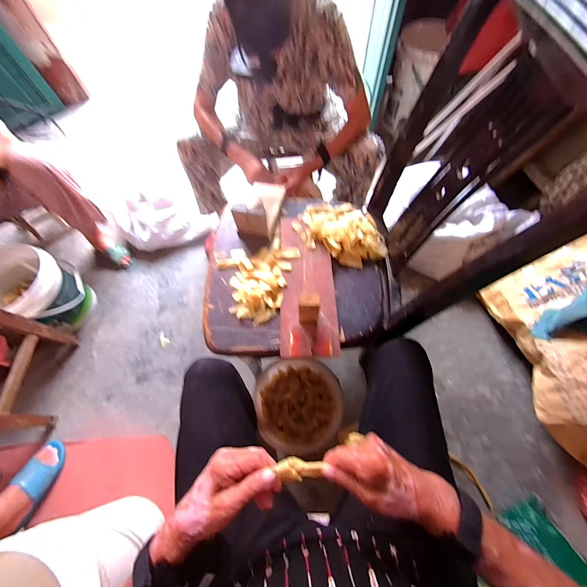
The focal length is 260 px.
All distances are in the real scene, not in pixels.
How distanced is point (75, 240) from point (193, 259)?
51.2 centimetres

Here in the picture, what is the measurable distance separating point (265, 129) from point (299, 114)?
0.418 ft

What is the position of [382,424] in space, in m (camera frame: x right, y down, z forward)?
(0.147, 0.217, 0.438)

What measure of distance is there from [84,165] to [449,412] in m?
1.946

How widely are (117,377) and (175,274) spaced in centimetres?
43.2

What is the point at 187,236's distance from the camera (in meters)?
1.126

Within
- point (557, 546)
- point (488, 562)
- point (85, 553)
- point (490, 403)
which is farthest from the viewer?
point (490, 403)

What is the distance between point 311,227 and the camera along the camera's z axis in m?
0.633

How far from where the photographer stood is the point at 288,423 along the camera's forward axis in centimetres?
73.0

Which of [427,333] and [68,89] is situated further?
[68,89]

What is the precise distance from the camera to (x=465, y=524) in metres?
0.274

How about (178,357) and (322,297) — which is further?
(178,357)

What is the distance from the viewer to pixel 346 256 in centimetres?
62.0

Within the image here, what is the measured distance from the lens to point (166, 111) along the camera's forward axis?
1.839 meters

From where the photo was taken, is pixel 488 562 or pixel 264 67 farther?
pixel 264 67

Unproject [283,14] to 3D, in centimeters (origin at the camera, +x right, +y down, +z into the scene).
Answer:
(-2.0, -57.9, 55.0)

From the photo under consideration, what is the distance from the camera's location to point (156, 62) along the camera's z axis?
1.942 metres

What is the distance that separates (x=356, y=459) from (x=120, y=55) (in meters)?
2.712

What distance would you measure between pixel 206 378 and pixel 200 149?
0.699 m

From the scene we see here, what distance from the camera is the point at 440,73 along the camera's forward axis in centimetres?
41.7

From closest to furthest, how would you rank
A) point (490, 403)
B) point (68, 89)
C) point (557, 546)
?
point (557, 546) < point (490, 403) < point (68, 89)

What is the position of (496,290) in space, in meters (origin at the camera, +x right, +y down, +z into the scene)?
(0.701, -0.010, 0.914)

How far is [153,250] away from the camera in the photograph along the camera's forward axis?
110.3 cm
